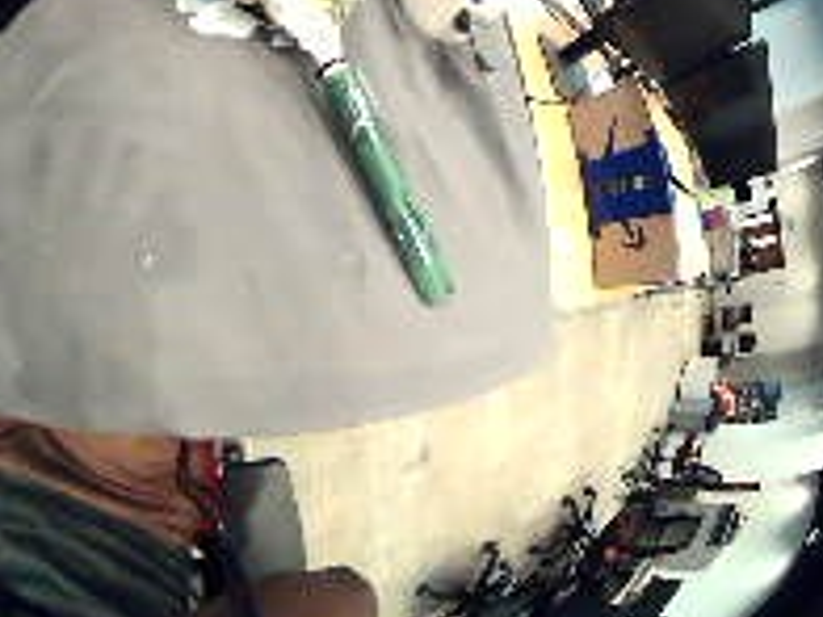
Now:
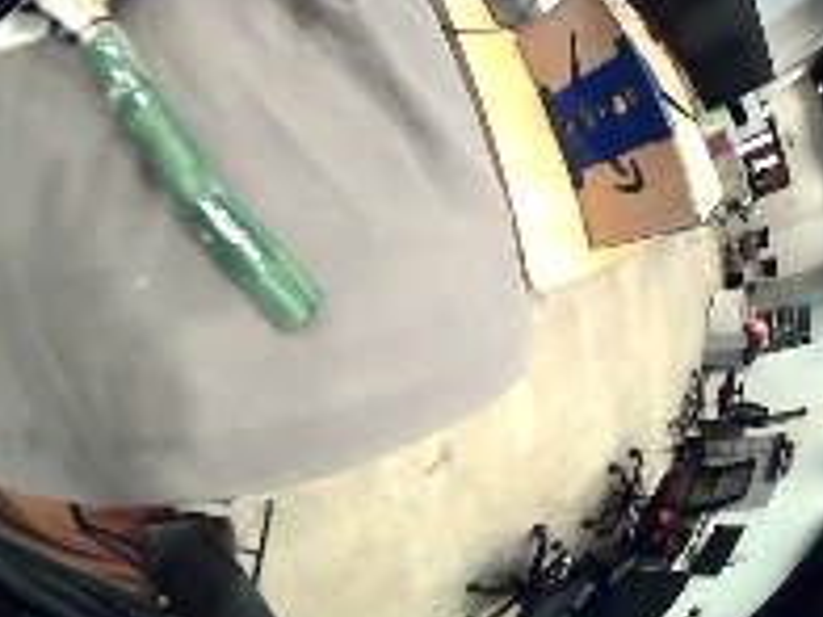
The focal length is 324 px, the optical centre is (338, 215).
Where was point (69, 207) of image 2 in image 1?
[300, 189]
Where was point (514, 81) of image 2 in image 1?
[561, 146]
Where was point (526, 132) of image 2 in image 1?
[563, 186]
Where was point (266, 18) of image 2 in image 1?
[421, 72]
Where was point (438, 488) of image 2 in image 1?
[411, 487]
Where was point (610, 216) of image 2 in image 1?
[614, 265]
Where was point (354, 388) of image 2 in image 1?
[455, 343]
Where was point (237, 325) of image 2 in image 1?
[402, 289]
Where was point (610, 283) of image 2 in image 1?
[595, 328]
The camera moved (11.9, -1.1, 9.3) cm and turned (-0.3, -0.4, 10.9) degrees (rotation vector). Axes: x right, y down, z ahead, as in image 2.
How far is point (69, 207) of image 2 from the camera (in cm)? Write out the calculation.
Match in image 1: (300, 189)
Lens distortion: too large to triangulate
Depth by eye ~ 14.7 cm
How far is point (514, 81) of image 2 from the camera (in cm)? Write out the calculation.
Match in image 1: (561, 146)
Lens distortion: too large to triangulate
Depth by eye ~ 39.0 cm
